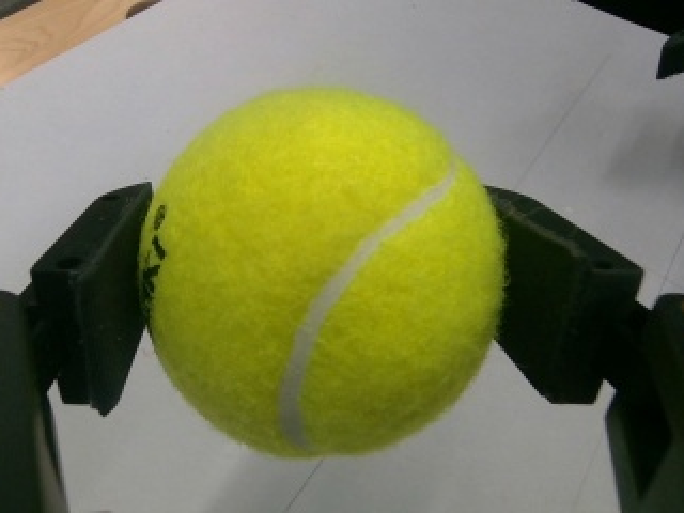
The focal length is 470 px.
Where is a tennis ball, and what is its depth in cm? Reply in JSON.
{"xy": [321, 251], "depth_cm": 5.4}
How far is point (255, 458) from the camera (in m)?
0.19
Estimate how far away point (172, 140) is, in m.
0.29
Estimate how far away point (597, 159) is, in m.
0.30
